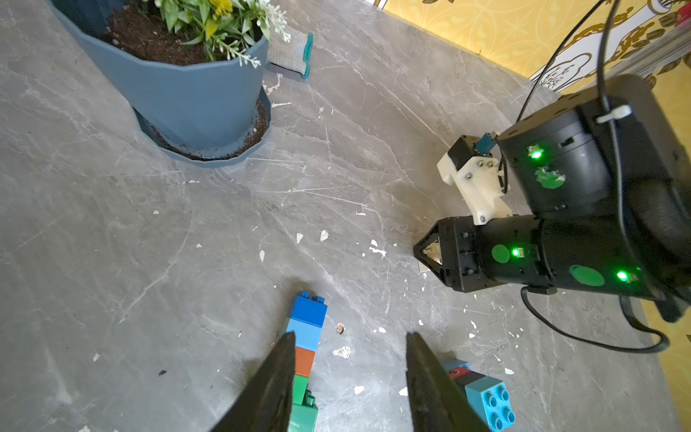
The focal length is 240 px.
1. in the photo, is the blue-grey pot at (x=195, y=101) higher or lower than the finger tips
higher
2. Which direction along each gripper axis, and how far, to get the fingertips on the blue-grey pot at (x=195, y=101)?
0.114 metres to the left / 0.074 metres up / 0.135 metres forward
